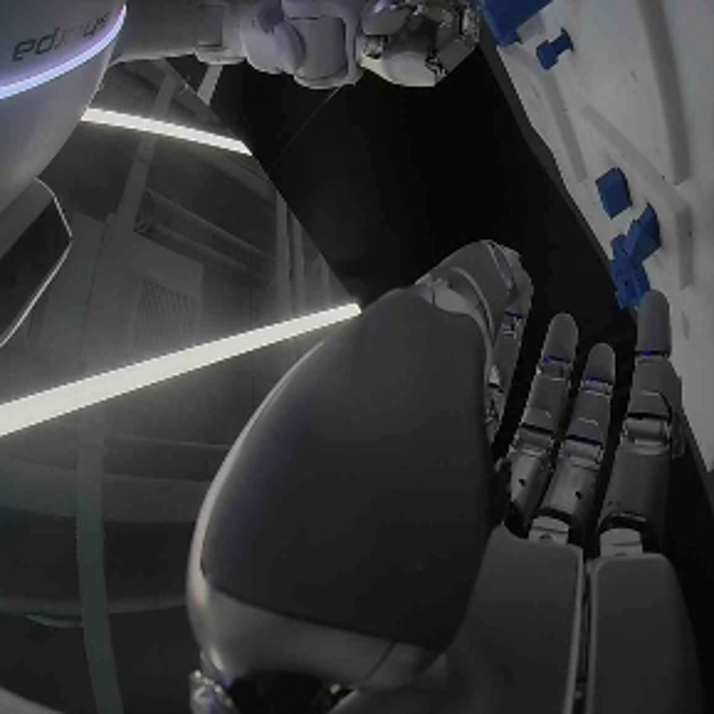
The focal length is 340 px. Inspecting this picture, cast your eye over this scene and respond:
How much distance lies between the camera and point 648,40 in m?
0.061

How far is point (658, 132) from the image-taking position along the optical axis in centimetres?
8.4

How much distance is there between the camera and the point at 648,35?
2.37 inches

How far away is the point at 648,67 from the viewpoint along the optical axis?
69 millimetres

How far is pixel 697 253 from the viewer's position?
104 millimetres

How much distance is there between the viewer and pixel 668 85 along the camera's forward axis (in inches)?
2.64

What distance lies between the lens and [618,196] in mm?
151

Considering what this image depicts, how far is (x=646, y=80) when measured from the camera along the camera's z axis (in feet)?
0.244

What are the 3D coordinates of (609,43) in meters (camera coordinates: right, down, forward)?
(0.100, -0.101, 0.086)

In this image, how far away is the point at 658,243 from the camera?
130 mm
